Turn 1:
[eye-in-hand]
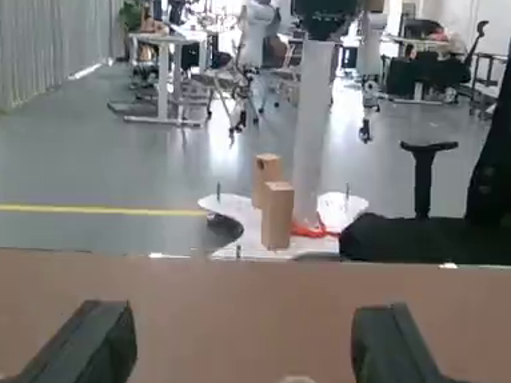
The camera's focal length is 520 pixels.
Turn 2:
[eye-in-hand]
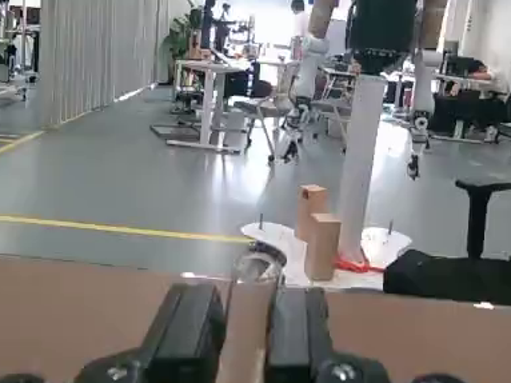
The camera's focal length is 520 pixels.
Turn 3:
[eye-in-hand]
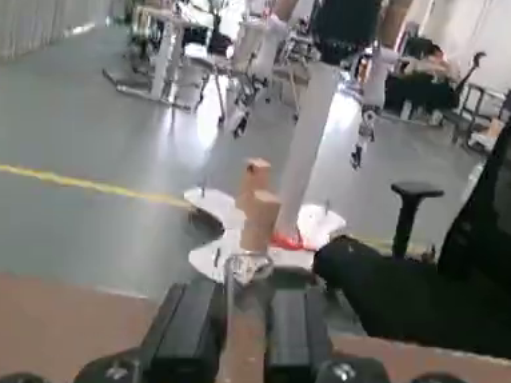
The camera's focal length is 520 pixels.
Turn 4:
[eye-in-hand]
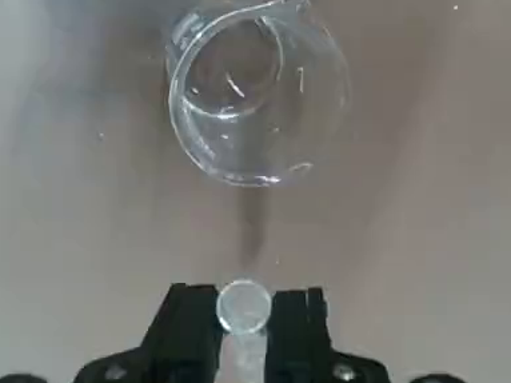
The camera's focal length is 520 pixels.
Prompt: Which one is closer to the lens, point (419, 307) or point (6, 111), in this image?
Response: Point (6, 111)

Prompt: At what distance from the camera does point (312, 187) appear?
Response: 1.1 feet

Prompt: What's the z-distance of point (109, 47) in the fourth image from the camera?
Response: 0.9 feet

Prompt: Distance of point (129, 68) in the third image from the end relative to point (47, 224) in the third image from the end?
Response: 15.0 feet

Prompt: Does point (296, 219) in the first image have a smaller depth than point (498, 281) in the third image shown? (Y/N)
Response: N

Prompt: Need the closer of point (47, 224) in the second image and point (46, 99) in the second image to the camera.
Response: Point (47, 224) in the second image

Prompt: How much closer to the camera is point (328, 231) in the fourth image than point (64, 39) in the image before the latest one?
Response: 18.1 feet

